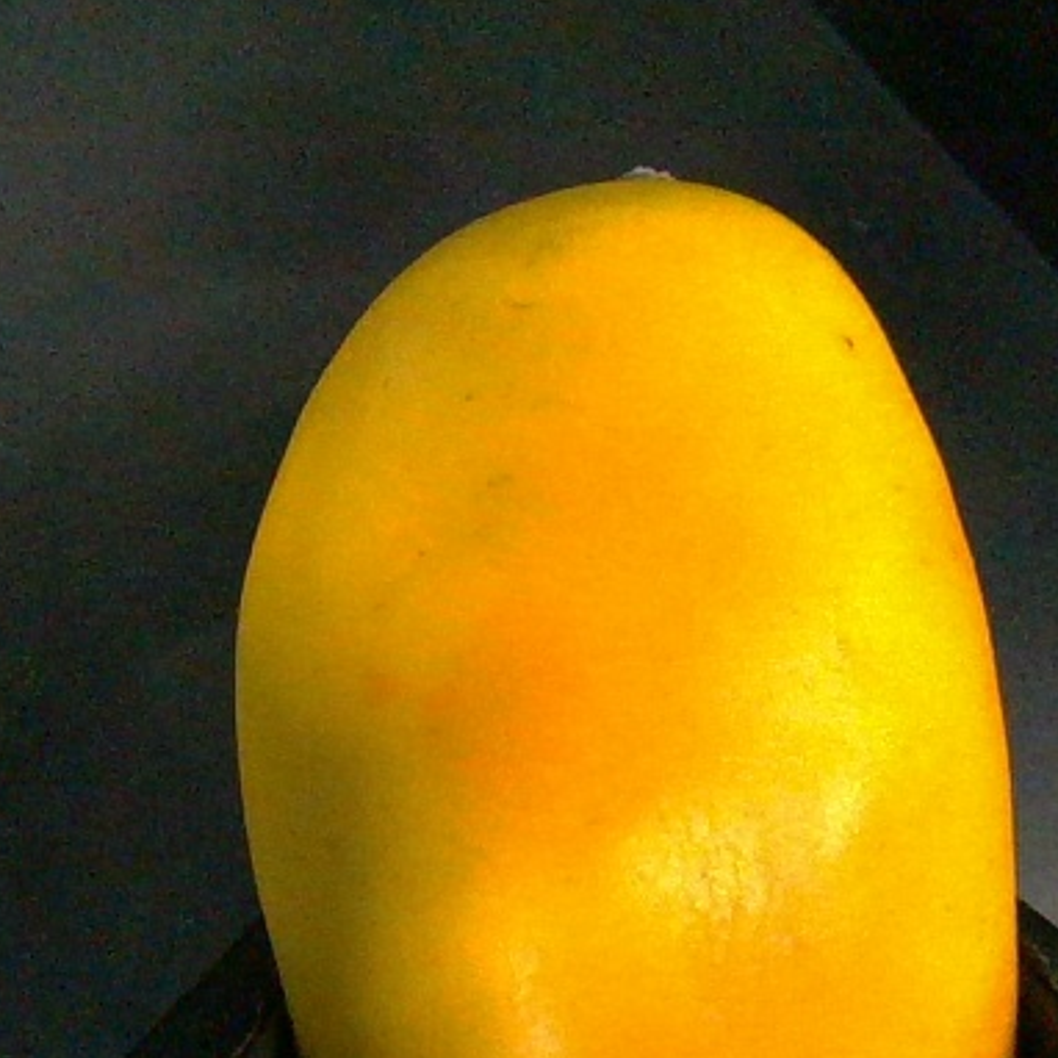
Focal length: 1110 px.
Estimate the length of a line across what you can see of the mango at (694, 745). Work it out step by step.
Physical span ≈ 5.5 cm
Edge pixels: (239, 745), (1003, 745)
Apparent span = 1003 − 239 = 764 px
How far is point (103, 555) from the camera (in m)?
0.262
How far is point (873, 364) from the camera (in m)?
0.080
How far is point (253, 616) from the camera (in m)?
0.079
